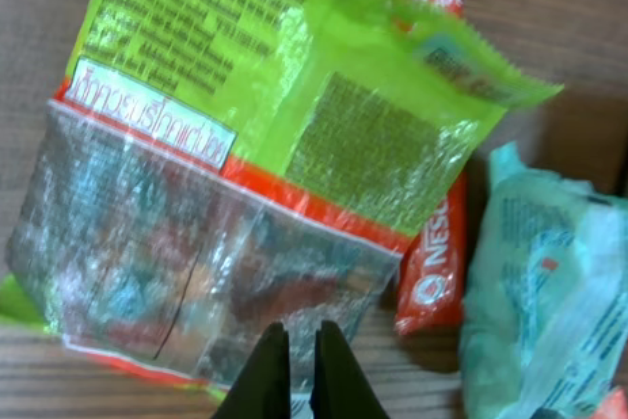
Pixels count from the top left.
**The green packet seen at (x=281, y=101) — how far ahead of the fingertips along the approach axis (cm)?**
6.8

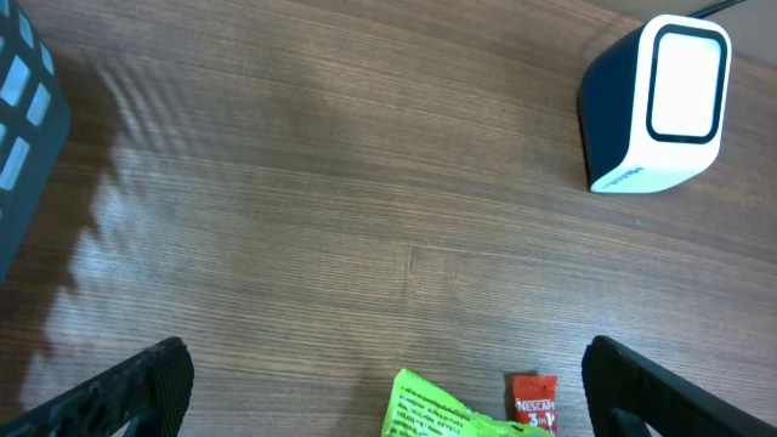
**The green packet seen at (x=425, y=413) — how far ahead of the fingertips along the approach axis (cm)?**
9.7

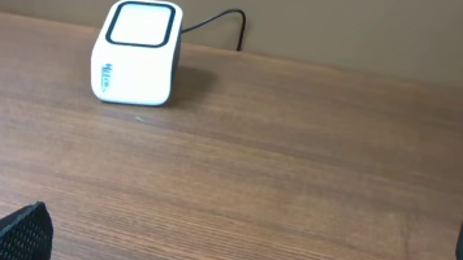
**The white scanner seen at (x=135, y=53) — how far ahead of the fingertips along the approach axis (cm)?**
35.8

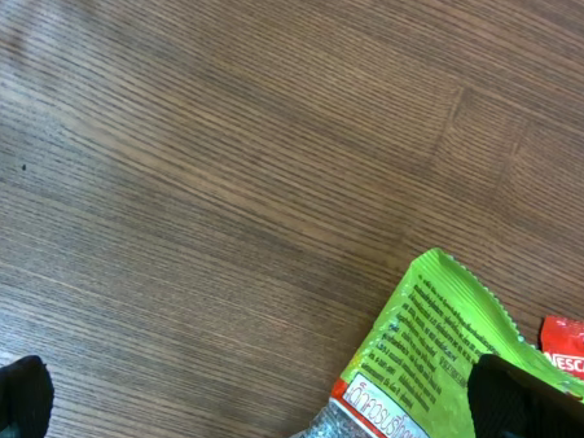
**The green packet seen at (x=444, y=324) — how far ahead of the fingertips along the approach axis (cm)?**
6.7

